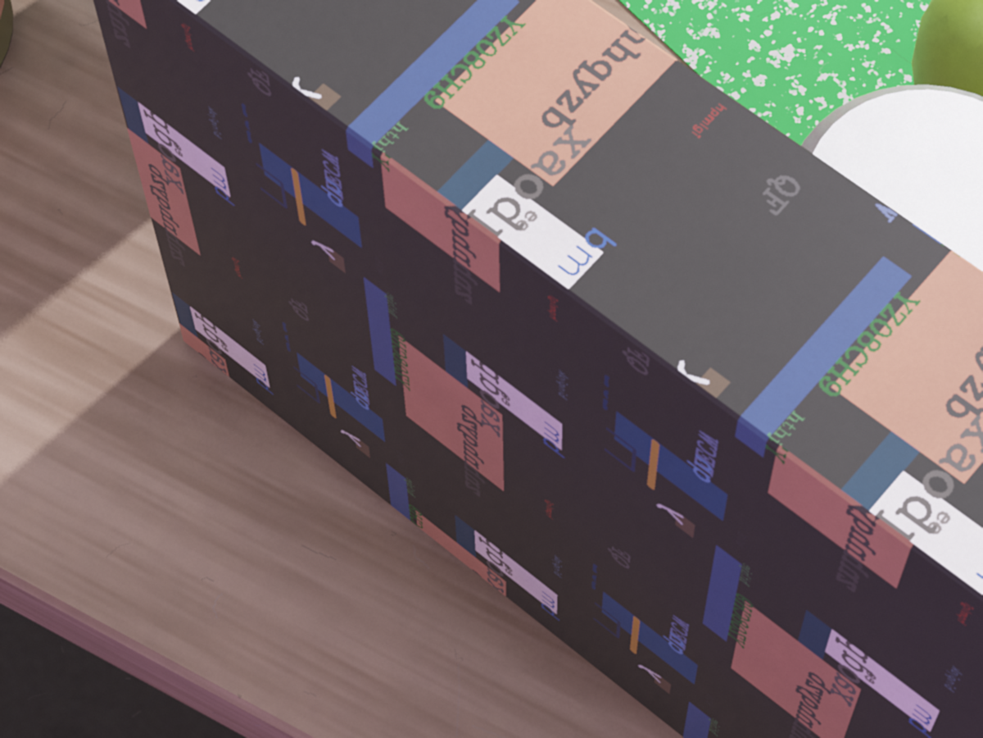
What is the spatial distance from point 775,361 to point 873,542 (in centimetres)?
3.9

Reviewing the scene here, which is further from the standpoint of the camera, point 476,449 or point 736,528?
point 476,449

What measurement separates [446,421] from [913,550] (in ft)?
0.517

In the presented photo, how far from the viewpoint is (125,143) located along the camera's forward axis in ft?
2.380

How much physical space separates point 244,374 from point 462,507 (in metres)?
0.083

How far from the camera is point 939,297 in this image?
1.594 ft

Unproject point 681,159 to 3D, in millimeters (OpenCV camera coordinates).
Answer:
(38, -42, 500)

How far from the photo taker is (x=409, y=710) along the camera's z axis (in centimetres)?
64.8

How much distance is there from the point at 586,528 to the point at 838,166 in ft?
0.331

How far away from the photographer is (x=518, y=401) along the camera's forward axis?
549 millimetres

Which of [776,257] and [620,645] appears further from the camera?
[620,645]

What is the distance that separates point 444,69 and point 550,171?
0.032 m

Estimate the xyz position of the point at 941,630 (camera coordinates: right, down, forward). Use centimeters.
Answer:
(8.6, 5.0, 48.1)

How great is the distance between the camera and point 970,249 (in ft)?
1.860

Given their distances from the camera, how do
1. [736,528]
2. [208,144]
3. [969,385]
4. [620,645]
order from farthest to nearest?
[620,645] → [208,144] → [736,528] → [969,385]

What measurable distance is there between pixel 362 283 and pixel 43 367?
16.2 cm

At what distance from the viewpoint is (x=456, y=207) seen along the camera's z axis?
49.6 cm

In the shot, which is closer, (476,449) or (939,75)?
(476,449)

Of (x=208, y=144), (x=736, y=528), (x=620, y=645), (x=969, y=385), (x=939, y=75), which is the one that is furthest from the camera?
(x=939, y=75)

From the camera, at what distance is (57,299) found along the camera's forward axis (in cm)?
70.3

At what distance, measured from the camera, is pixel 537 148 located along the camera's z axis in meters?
0.502

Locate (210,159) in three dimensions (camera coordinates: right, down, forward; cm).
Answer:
(-6.4, -4.8, 57.3)

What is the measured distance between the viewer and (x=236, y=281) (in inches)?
24.61
